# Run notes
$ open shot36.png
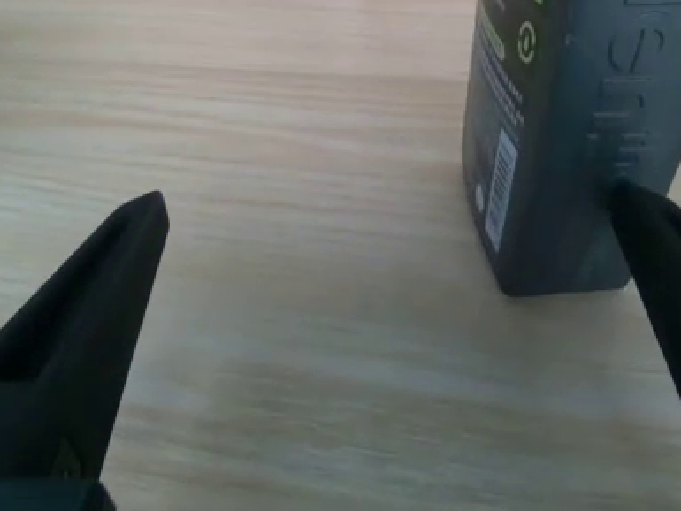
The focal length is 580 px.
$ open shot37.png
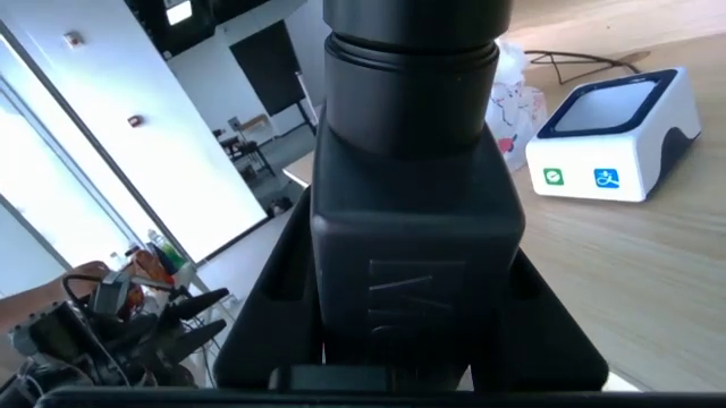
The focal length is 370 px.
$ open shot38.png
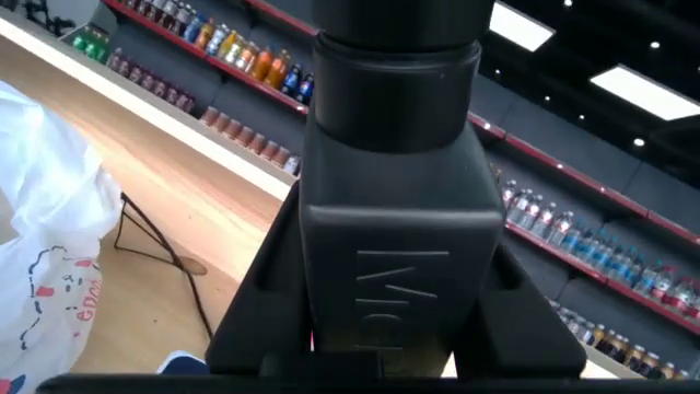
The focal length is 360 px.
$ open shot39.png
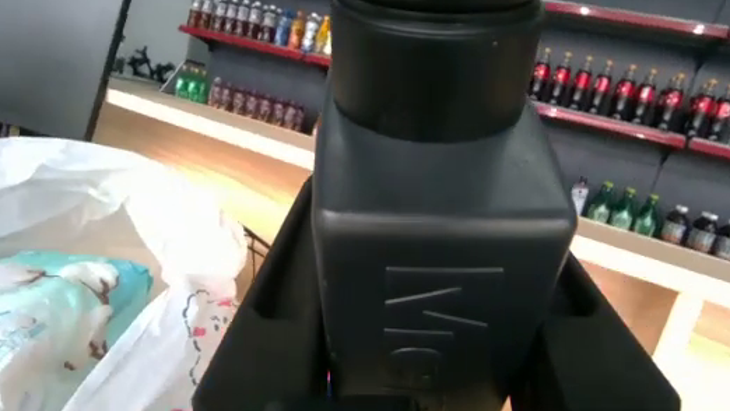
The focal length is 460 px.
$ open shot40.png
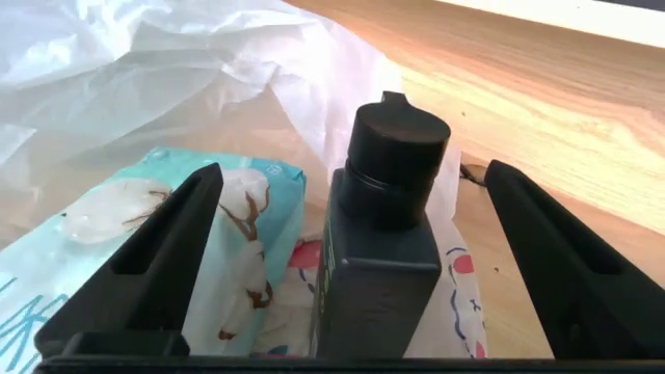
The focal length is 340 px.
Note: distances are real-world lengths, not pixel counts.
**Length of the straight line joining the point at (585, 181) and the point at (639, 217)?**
54 millimetres

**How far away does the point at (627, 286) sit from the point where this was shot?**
73 millimetres

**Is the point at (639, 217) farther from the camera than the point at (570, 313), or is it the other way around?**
the point at (639, 217)

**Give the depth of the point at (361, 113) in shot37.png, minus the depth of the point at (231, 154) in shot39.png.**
-541 millimetres

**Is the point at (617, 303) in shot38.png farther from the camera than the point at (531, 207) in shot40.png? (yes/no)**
yes

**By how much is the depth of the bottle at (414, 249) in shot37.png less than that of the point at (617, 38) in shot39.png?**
1761 millimetres

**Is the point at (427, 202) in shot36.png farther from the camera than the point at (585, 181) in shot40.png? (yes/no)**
no

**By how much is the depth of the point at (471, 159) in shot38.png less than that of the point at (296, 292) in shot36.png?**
96 millimetres

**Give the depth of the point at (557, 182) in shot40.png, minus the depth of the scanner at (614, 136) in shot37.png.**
53 millimetres

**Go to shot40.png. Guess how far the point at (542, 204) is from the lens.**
99 millimetres

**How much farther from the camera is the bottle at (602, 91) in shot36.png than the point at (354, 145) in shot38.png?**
39 millimetres

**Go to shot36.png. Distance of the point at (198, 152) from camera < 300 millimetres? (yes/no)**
yes

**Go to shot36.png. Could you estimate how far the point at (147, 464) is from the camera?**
131 millimetres

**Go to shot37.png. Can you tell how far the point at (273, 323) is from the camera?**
75 millimetres

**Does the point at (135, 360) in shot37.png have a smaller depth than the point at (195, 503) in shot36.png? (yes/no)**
no

